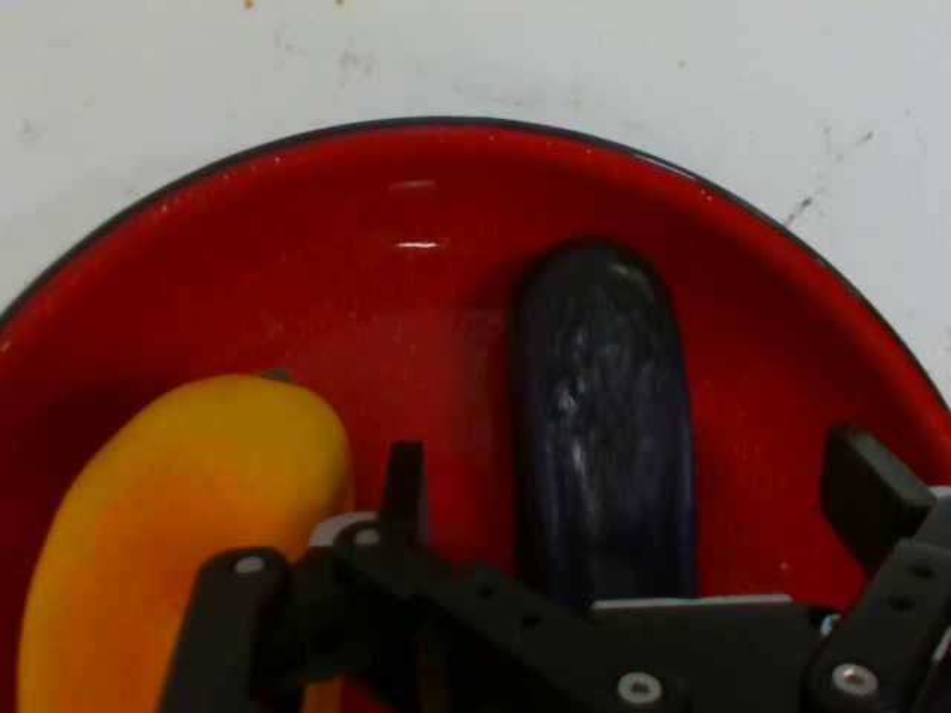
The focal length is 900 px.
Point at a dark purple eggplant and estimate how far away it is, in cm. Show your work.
Position in the image: (602, 400)
Opposite edges: (514, 427), (691, 420)
Size in pixels = √((691 - 514)² + (427 - 420)²) = 177 px
True size ≈ 3.9 cm
Distance from the camera = focal length × true size / size in pixels = 900 × 3.9 / 177 = 19.8 cm
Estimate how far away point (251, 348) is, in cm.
23.3
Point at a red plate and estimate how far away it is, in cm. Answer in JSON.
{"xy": [268, 253], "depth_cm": 22.8}
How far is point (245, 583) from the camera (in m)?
0.128
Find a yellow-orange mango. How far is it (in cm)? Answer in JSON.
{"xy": [179, 519], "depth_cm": 17.2}
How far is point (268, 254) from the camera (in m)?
0.228
